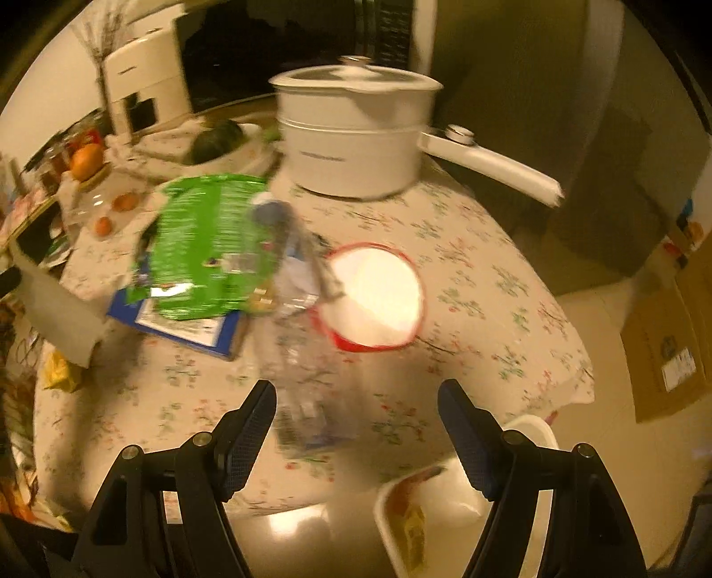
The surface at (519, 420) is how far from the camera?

Around 25.5 centimeters

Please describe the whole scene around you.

My gripper is facing a table covered with a floral cloth, where a long-handled pot stands behind a green packet, some clear plastic packaging and a round red-rimmed item. Other household things are crowded along the left side, and a dark screen-like panel is at the back. A pale bin sits below the table's near edge, and a cardboard box is on the floor to the right.

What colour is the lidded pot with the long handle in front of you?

White

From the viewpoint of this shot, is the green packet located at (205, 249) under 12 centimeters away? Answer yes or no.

No

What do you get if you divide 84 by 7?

84 divided by 7 is 12.

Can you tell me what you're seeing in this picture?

I see a cluttered table with a floral cloth, holding a lidded pot, a green packet and clear plastic packaging, with my two black gripper fingers in the foreground.

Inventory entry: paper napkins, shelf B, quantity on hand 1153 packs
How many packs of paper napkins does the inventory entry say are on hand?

The entry lists 1153 packs of paper napkins on hand.

